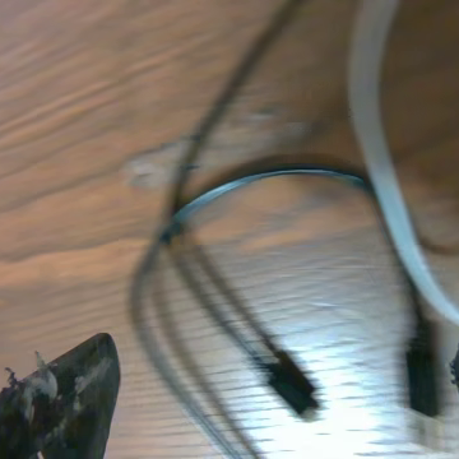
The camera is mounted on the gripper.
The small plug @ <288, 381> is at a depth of 17 centimetres.
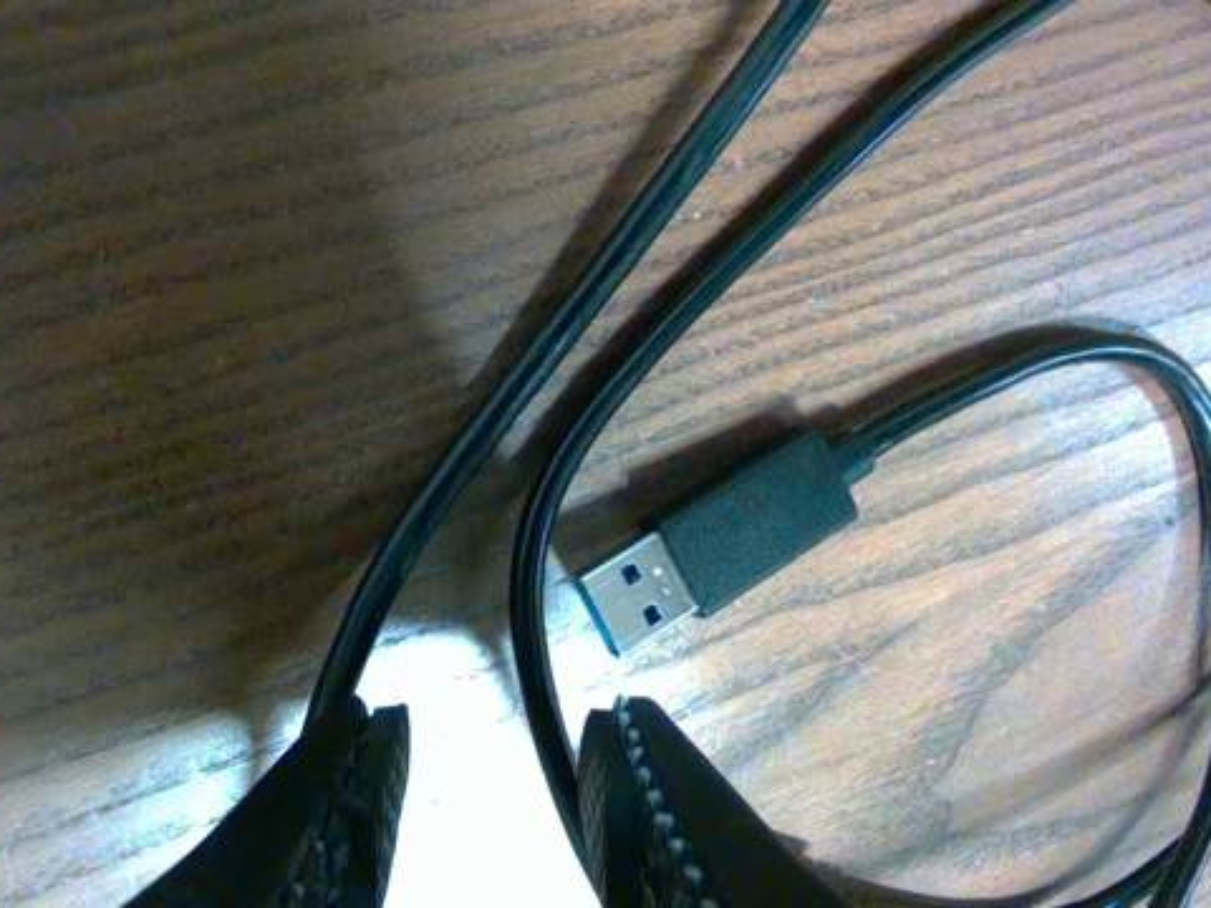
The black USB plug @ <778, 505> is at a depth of 11 centimetres.
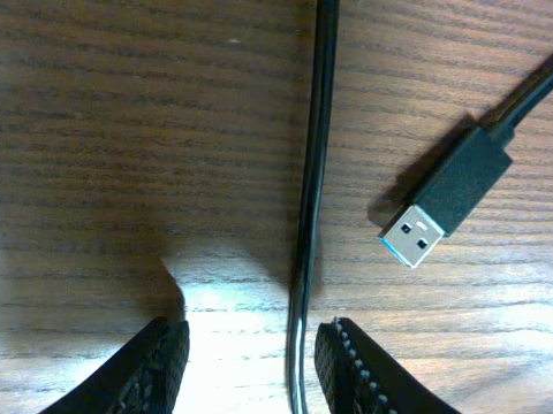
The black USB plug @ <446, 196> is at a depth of 10 centimetres.
